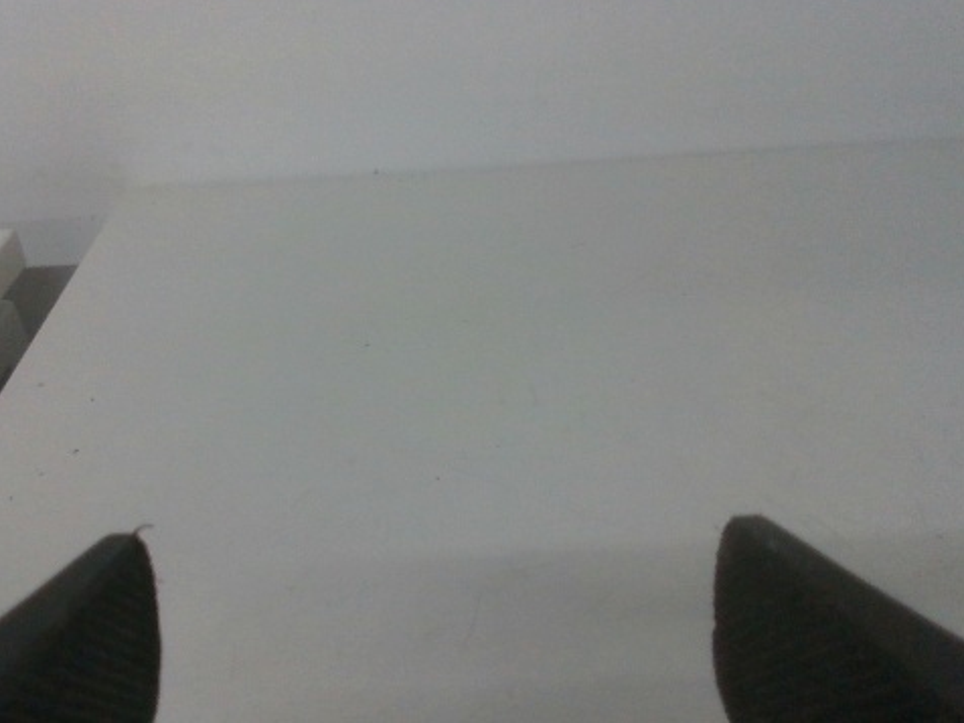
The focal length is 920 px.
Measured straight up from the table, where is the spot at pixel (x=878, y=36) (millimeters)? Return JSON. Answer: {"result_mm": 77}
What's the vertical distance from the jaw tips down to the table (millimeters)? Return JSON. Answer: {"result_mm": 155}
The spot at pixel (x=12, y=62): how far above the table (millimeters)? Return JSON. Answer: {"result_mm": 96}
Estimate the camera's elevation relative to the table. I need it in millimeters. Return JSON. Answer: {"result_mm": 247}
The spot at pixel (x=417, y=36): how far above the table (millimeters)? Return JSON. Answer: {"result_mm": 96}
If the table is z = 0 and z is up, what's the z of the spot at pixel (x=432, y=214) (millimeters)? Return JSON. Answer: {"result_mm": 0}
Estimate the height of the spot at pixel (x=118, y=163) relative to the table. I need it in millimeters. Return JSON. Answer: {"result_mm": 23}
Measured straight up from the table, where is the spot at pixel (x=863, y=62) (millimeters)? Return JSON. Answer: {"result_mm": 61}
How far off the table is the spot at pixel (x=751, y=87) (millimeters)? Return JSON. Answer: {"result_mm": 50}
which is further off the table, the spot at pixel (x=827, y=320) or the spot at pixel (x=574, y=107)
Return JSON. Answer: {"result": "spot at pixel (x=574, y=107)"}
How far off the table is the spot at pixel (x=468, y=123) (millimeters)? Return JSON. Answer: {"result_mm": 37}
